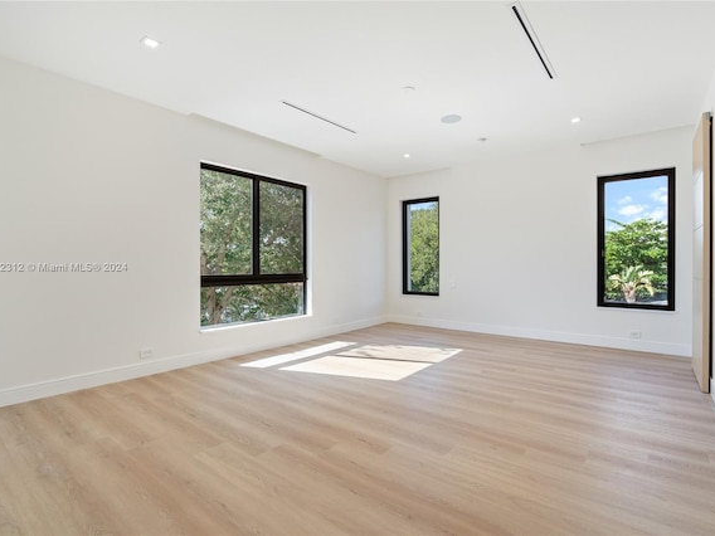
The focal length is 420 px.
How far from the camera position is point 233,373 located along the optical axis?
4.36m

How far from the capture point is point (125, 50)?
10.9ft

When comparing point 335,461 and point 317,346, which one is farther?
point 317,346

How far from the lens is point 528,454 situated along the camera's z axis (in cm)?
249

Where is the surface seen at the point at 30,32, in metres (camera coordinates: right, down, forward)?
(-2.38, -1.72, 3.10)

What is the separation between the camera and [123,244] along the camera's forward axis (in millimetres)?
4147

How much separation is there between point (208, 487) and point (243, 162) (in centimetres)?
396

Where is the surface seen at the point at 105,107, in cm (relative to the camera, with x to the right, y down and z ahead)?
(-238, -152, 400)

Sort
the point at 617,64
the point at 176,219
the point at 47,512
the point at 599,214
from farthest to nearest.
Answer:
the point at 599,214, the point at 176,219, the point at 617,64, the point at 47,512

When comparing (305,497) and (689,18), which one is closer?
(305,497)

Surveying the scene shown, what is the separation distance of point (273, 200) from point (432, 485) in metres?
4.40

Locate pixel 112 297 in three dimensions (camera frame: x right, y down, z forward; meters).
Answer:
(-2.34, 0.28, 4.06)

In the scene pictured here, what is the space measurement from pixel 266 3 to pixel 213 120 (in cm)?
233

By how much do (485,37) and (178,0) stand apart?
2121 mm

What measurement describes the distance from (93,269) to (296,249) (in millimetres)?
2669

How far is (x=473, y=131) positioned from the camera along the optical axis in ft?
16.7

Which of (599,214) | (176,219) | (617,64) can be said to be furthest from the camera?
(599,214)

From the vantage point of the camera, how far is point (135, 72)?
3638mm

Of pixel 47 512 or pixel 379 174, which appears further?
pixel 379 174

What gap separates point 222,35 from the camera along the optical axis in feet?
10.1

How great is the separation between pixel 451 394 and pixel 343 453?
1.38 metres

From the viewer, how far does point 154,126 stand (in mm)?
4365

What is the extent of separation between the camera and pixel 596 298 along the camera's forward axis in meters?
5.49
